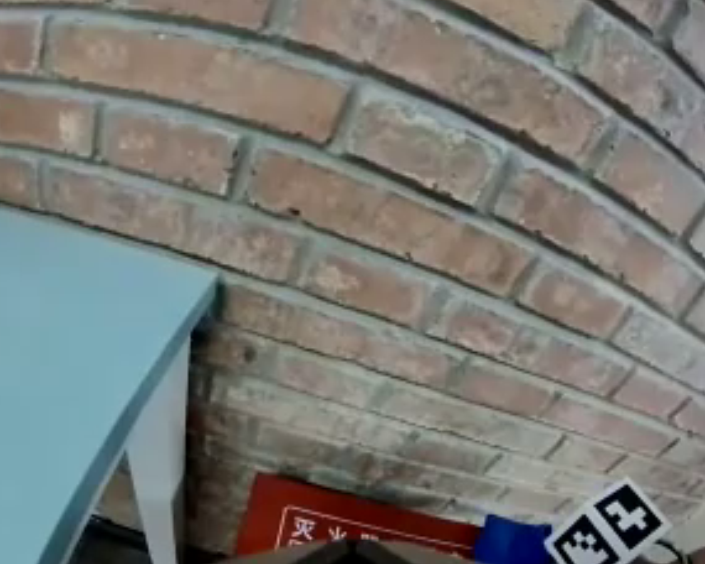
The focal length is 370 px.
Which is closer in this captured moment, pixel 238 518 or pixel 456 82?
pixel 456 82

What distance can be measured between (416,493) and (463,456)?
0.104 meters

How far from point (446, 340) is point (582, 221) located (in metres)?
0.157

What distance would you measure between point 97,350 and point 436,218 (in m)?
0.252

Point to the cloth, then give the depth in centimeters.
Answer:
(510, 538), 36.4 centimeters

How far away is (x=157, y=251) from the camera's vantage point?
12.25 inches

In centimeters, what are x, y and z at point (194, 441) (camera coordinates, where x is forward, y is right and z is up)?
(43.6, -21.0, -20.2)

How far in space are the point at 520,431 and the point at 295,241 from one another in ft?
1.095

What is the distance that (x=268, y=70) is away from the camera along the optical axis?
0.247 m

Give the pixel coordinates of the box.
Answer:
(305,533)

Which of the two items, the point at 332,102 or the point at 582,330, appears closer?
the point at 332,102

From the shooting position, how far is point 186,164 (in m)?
0.278

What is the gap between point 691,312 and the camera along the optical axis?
0.307 m

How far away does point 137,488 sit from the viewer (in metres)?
0.374

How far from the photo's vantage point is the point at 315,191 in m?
0.286

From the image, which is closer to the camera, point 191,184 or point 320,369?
point 191,184

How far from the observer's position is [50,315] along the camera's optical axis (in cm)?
20.7

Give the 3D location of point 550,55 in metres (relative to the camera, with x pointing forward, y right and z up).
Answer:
(0.230, 0.132, 0.160)

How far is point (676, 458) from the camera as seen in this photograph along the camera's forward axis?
41.5 cm
